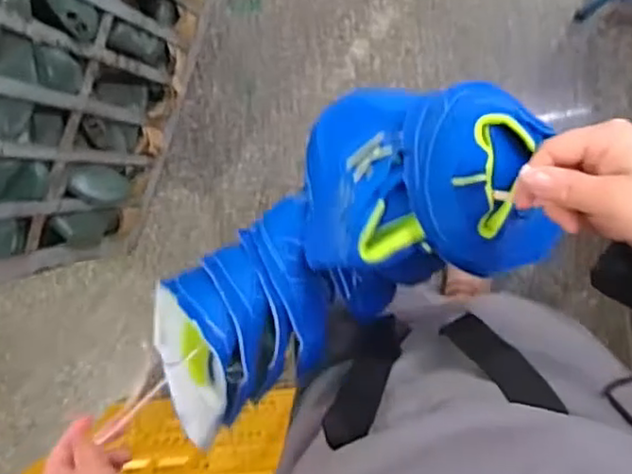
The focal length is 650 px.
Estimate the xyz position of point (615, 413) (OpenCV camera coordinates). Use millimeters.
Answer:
(232, 135, 499)

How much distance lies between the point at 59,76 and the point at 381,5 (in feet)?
2.369

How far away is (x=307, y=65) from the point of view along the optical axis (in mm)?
1360

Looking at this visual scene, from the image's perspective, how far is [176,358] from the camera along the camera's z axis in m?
0.765

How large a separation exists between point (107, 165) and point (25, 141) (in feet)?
0.692

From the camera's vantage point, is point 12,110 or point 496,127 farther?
point 12,110

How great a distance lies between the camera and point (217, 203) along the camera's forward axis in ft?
4.689

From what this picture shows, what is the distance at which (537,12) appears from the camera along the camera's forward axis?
4.125 ft

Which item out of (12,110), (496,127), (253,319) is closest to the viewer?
(496,127)

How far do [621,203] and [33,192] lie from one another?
0.740 m

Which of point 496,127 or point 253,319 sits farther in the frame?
point 253,319

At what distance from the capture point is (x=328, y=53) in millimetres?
1352

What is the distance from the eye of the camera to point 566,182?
1.192 feet

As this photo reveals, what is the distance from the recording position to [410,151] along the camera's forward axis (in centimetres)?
55.4

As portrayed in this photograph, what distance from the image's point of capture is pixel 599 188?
14.02 inches

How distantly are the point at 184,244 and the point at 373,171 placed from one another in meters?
0.935

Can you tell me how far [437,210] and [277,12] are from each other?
0.976m

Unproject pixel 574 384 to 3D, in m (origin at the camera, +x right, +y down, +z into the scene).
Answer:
(0.218, 0.123, 0.542)

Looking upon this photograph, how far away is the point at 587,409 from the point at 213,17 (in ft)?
3.711

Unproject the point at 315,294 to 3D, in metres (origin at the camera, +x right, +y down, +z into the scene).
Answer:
(0.002, 0.056, 0.669)

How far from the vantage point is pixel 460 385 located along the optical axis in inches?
19.12

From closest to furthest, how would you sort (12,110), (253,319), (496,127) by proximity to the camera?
1. (496,127)
2. (253,319)
3. (12,110)
